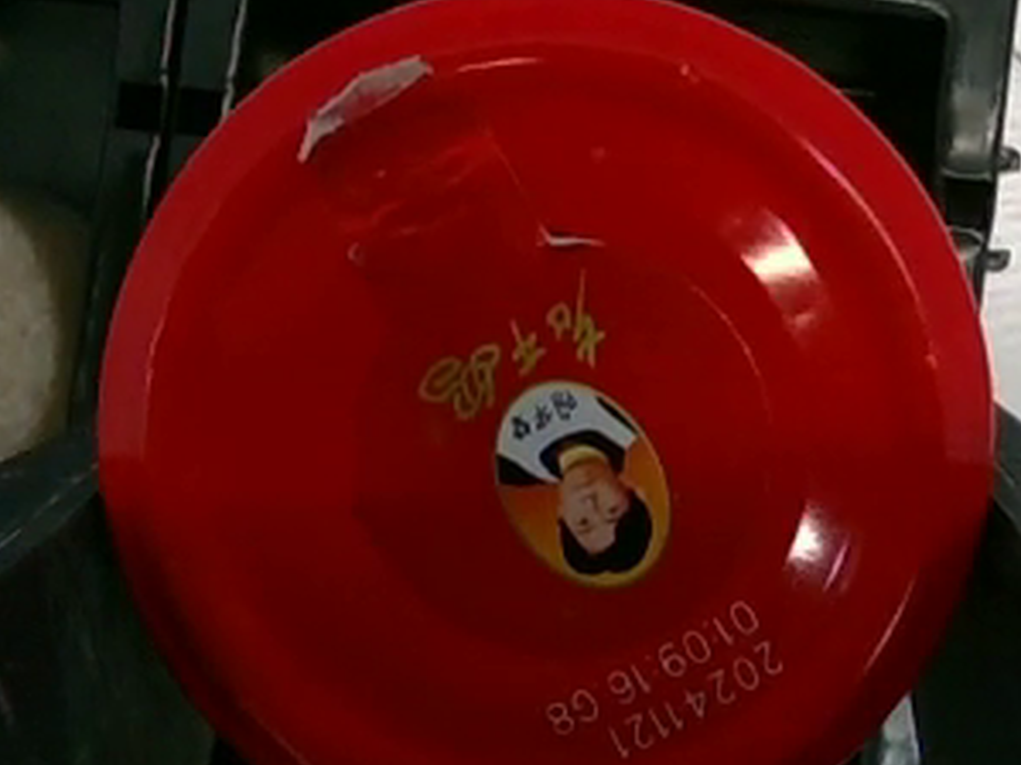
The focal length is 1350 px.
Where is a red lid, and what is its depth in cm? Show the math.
Location: (551, 408)
Opposite edges: (137, 254), (954, 603)
Size in the image = √((954 - 137)² + (603 - 254)²) = 888 px
Actual size ≈ 7.0 cm
Depth = focal length · actual size / size in the image = 1350 · 7.0 / 888 = 10.6 cm
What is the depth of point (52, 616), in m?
0.10
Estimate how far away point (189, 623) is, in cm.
10.3
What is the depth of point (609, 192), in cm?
10.7
